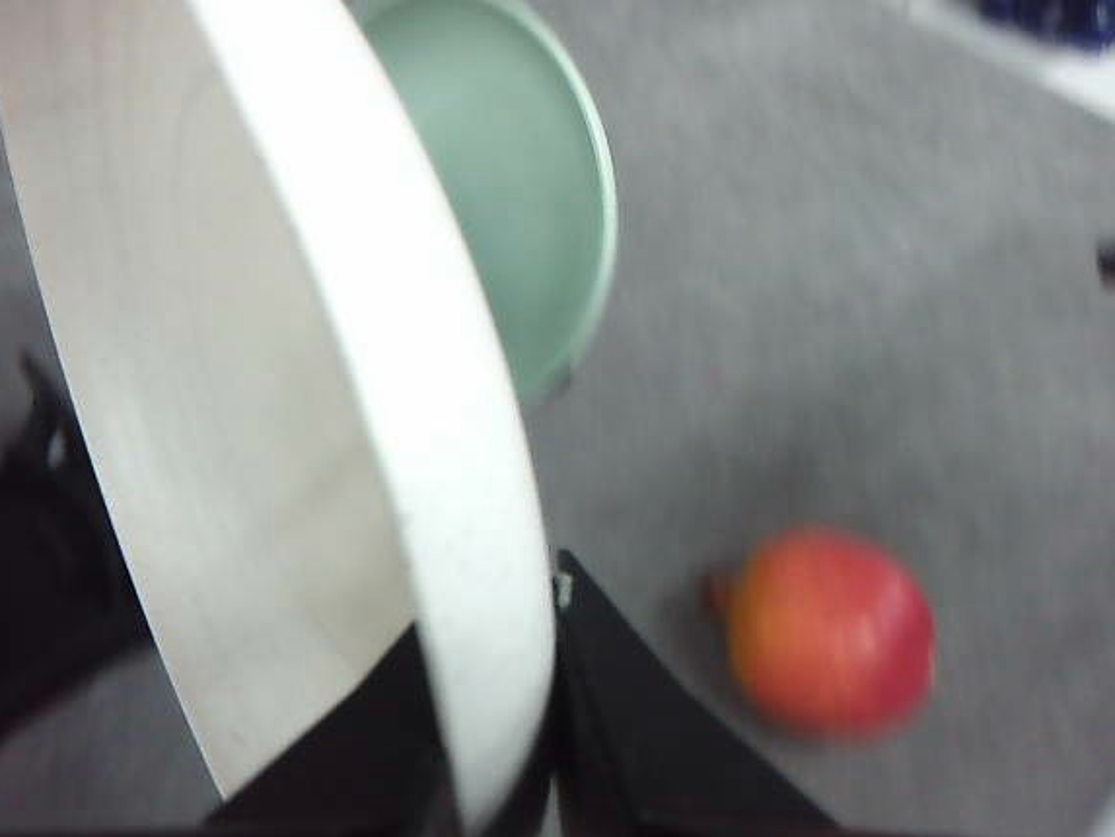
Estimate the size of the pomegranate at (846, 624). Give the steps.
True span ≈ 8.0 cm
Edge pixels: (738, 679), (919, 589)
Span in pixels = √((919 - 738)² + (679 - 589)²) = 202 px
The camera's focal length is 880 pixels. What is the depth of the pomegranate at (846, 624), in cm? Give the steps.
Distance = focal length × true span / span in pixels = 880 × 8.0 / 202 = 34.9 cm
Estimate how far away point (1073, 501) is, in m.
0.465
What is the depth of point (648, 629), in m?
0.397
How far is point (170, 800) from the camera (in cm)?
33.5
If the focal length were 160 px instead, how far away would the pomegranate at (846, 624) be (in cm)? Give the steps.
Distance = focal length × true span / span in pixels = 160 × 8.0 / 202 = 6.3 cm
